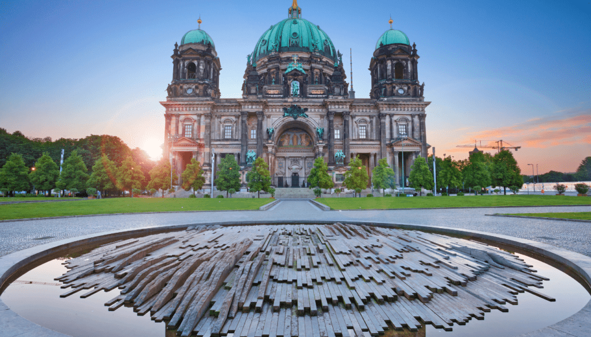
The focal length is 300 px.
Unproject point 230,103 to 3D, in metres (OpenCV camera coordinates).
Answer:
(-12.33, -12.38, 56.06)

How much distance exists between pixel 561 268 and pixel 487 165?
7246 cm

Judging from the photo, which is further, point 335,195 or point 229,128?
point 229,128

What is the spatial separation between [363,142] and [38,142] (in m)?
79.6

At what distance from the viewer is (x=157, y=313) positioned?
3830mm

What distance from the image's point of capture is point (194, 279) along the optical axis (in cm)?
463

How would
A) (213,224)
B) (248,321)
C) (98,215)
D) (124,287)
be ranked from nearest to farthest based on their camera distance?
(248,321) < (124,287) < (213,224) < (98,215)

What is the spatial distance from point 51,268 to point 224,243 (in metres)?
3.55

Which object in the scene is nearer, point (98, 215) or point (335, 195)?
point (98, 215)

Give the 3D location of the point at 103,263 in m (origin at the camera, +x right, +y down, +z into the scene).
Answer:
(-3.85, 1.90, 5.91)

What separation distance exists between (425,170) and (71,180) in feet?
188

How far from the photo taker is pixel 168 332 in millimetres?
3545

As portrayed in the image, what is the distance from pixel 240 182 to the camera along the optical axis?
4762 cm

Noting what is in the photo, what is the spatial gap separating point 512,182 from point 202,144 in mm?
58332

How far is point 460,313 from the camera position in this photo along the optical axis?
3850mm

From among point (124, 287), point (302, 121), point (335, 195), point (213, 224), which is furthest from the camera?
point (302, 121)

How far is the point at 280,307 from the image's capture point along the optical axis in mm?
3988

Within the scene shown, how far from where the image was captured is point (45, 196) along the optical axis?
50.7 metres

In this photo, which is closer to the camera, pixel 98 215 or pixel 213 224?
pixel 213 224

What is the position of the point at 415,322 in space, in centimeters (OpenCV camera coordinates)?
(144, 185, 354)

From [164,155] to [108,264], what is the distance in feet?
173

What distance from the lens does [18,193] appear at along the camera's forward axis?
62.6 metres

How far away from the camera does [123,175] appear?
4794cm
